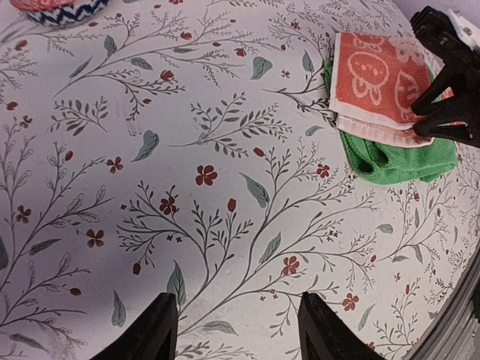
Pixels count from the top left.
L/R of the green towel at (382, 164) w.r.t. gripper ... right
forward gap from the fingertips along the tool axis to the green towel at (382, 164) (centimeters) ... 14
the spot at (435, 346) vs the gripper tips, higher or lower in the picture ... lower
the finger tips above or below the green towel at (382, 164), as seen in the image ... below
